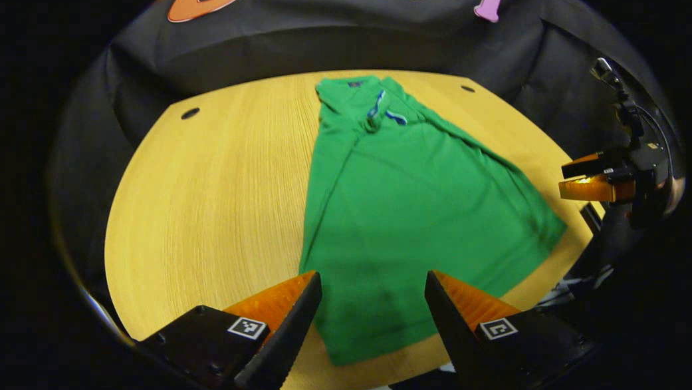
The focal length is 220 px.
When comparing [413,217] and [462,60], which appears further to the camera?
[462,60]

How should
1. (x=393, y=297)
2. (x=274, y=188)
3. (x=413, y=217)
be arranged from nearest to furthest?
(x=393, y=297), (x=413, y=217), (x=274, y=188)

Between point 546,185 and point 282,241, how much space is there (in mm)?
439

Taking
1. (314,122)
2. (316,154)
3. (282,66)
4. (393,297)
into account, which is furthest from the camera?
(282,66)

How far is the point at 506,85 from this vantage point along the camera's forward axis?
0.637m

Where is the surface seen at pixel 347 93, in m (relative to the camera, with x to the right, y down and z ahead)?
(-0.004, -0.248, 0.412)

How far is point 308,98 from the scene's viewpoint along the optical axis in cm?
40.9

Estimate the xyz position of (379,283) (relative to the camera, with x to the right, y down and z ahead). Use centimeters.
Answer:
(2.8, 9.1, 17.5)

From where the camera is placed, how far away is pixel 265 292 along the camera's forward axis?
11.3cm

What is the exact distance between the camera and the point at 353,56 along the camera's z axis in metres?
0.503

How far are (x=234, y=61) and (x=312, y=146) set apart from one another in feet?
1.480

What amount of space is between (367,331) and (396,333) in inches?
0.98

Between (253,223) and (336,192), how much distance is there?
10.3cm

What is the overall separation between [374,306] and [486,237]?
151mm

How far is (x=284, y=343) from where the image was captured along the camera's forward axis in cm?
7.1

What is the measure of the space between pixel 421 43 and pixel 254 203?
69.4 cm

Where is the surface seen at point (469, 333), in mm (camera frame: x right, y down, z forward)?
(50, 70, 61)

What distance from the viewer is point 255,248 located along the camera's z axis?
0.198m

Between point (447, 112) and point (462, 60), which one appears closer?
point (447, 112)

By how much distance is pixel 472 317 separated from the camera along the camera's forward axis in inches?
2.89

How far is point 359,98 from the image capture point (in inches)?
15.48

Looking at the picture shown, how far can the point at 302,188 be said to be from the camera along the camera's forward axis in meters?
0.249

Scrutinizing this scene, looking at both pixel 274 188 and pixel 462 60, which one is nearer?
pixel 274 188
